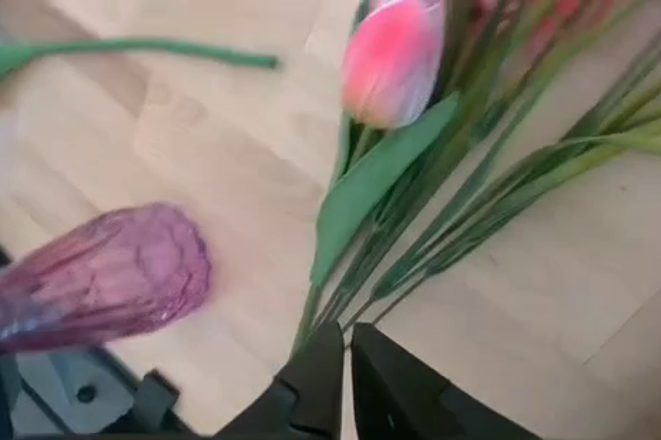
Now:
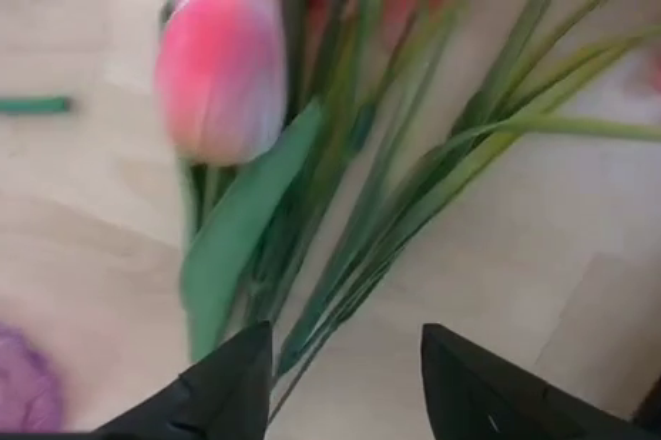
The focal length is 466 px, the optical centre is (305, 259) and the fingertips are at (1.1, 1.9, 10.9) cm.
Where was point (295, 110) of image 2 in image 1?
[439, 97]
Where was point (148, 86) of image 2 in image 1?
[337, 61]
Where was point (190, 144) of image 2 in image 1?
[355, 109]
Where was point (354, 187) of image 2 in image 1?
[471, 164]
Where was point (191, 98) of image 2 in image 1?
[365, 76]
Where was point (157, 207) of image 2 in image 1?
[318, 151]
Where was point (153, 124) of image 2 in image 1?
[331, 90]
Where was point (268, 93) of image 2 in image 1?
[423, 81]
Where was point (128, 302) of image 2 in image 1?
[277, 219]
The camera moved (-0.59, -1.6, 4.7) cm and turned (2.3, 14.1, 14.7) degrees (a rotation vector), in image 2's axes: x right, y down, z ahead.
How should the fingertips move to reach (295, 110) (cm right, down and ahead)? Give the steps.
Same point in image 1: (439, 97)
Lens distortion: small, but the shift is too small to rely on once the turn is undone
Depth by eye ≈ 13.3 cm
Right of the camera = (x - centre x) * depth / focal length = (295 - 305) * 13.3 / 466 = -0.3 cm
Down from the camera = (y - centre y) * depth / focal length = (110 - 259) * 13.3 / 466 = -4.3 cm
From the fingertips = (right, down, depth) - fingertips = (-0.3, -4.3, 13.3) - (1.1, 1.9, 10.9) = (-1.4, -6.2, 2.4) cm
Between the fingers? no
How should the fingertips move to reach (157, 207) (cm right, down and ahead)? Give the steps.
Same point in image 1: (318, 151)
Lens distortion: small
Corrected for the turn = (318, 151) rotated by (-2.3, -14.1, -14.7) degrees = (177, 183)
Shift in y = 183 - 207 = -24 px
Pixels from centre = 183 - 259 = -76 px
Depth = (focal length * move down - pixels from centre * move ahead) / shift = (466 * (-1.6) - (-76) * 4.7) / (-24) = (-745.6 - (-357.2)) / (-24) = -388.4 / (-24) = 16.2 cm
Right of the camera = (x - centre x) * depth / focal length = (157 - 305) * 16.2 / 466 = -5.1 cm
Down from the camera = (y - centre y) * depth / focal length = (207 - 259) * 16.2 / 466 = -1.8 cm
From the fingertips = (right, down, depth) - fingertips = (-5.1, -1.8, 16.2) - (1.1, 1.9, 10.9) = (-6.2, -3.7, 5.3) cm
Between the fingers? no
